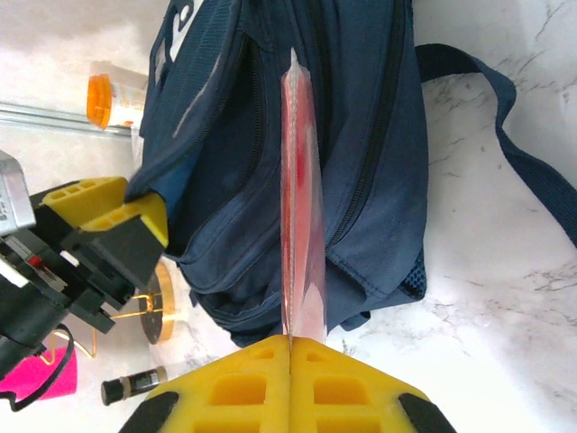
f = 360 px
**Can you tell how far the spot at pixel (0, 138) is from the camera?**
0.737 metres

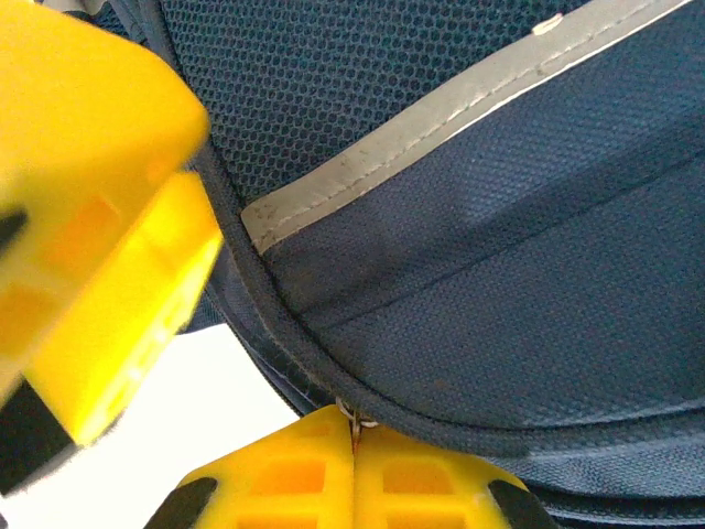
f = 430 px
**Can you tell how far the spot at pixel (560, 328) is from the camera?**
0.070 metres

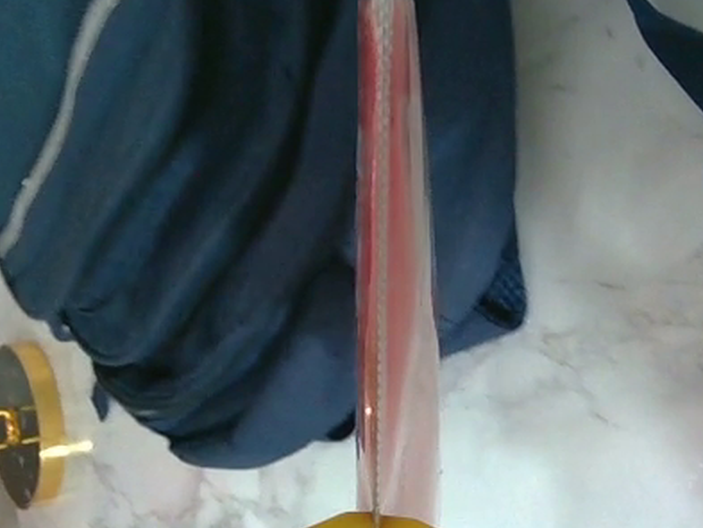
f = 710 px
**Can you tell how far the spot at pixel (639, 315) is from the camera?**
0.225 metres

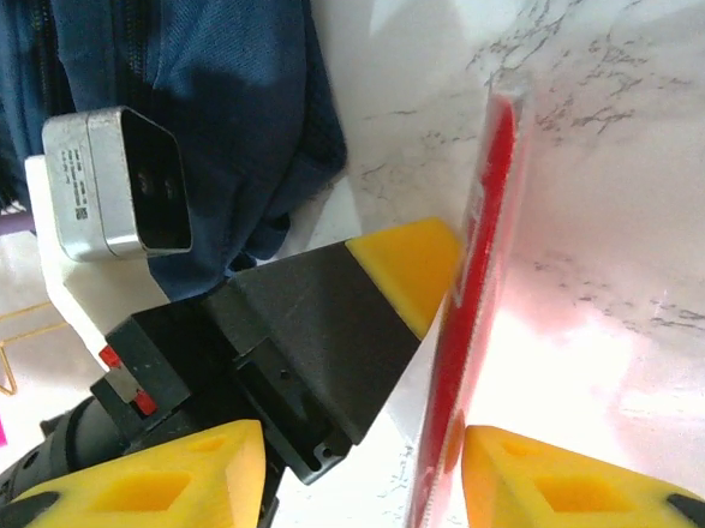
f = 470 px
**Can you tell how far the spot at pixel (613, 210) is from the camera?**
0.118 metres

